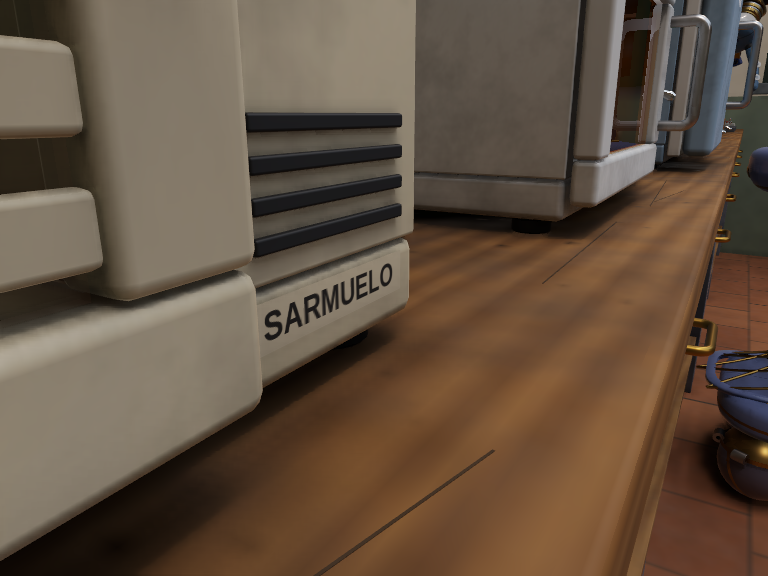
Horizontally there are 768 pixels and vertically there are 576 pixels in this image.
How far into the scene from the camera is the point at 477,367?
21.9cm

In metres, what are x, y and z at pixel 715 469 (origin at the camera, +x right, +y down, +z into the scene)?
(0.928, 0.508, 1.607)

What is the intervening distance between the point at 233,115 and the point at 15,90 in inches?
1.57

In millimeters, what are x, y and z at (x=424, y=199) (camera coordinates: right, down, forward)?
(35, -77, 501)

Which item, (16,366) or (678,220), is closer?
(16,366)

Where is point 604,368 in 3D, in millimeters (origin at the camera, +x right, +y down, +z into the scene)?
(84, 31, 218)

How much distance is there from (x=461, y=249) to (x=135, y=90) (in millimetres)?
332

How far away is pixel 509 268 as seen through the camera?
0.361m

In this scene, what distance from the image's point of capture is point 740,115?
3.882m

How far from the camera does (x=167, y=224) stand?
104 mm

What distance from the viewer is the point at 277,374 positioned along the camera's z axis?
0.578 ft

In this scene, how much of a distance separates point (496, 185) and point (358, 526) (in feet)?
1.216

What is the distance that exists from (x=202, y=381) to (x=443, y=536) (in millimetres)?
65

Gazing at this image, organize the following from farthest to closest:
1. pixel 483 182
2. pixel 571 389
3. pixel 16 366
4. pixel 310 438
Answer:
pixel 483 182 > pixel 571 389 > pixel 310 438 > pixel 16 366

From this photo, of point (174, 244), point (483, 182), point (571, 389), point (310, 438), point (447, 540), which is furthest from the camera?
point (483, 182)

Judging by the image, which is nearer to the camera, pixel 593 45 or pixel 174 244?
pixel 174 244

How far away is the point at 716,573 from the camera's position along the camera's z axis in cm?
124.2

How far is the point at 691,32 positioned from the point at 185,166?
1023 mm

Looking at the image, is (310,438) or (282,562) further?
(310,438)

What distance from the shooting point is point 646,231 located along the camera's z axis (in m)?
0.473

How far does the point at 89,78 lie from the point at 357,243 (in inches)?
4.71

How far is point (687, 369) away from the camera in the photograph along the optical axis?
1.735 meters

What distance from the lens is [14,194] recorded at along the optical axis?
85 millimetres
